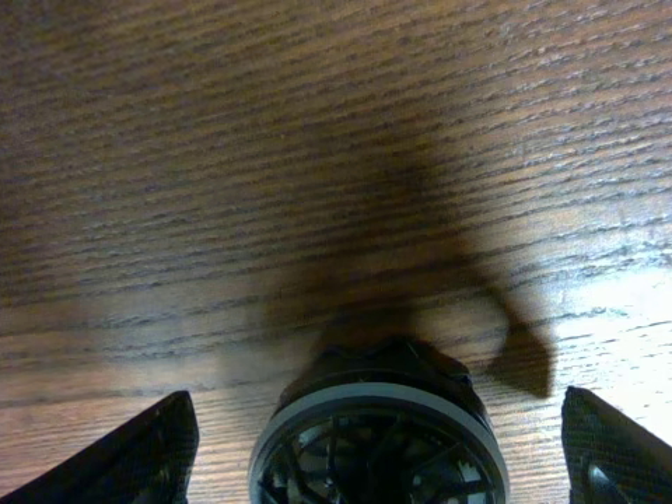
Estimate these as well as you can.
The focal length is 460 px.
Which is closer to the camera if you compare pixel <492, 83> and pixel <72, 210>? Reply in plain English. Pretty sure it's pixel <492, 83>.
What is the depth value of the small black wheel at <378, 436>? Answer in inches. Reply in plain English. Somewhere near 3.0 inches.
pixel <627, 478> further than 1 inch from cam Yes
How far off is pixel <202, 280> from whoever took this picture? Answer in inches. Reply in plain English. 4.2 inches or so.
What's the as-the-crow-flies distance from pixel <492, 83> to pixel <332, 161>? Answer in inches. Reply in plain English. Just about 1.4 inches.
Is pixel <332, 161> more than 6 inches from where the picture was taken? No
